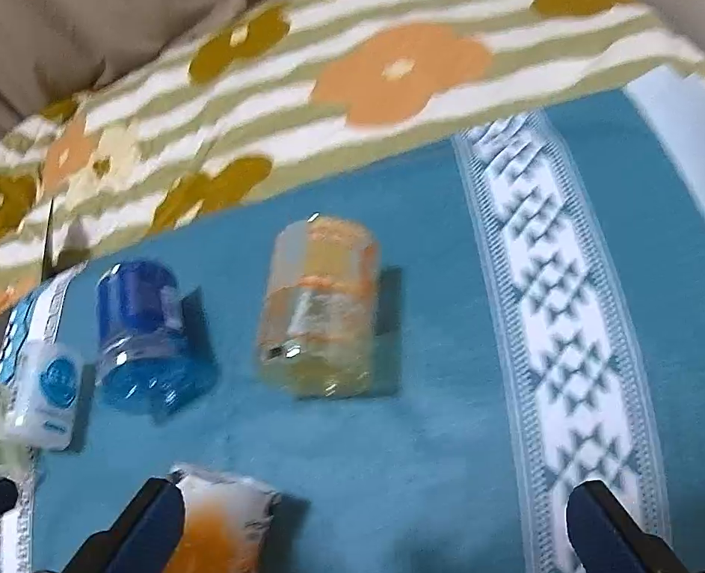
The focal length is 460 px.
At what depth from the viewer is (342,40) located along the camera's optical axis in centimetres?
76.4

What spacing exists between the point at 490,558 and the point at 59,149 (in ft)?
4.475

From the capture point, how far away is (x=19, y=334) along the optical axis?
1.351ft

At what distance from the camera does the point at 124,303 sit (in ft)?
0.852

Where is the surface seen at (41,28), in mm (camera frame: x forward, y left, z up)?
(997, 939, 832)

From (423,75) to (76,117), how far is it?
1.014m

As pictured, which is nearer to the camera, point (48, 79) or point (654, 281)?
point (654, 281)

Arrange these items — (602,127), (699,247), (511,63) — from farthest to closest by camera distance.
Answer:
(511,63) → (602,127) → (699,247)

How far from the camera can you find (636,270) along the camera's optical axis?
0.217m

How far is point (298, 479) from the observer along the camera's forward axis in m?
0.228

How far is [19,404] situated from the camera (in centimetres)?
26.8

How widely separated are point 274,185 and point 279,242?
42.2 centimetres

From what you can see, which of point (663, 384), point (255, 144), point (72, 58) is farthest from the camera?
point (72, 58)

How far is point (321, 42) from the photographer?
2.565 feet

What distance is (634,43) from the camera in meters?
0.494

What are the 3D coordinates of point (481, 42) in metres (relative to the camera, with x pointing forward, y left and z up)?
(0.642, -0.196, 0.397)

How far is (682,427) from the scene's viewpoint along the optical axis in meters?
0.170

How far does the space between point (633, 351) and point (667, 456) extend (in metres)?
0.056

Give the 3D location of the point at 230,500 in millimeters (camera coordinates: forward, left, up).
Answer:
(185, 56, -93)

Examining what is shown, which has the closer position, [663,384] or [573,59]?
[663,384]

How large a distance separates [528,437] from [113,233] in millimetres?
783

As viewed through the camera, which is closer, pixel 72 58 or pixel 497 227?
pixel 497 227

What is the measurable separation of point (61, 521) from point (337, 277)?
29.2cm
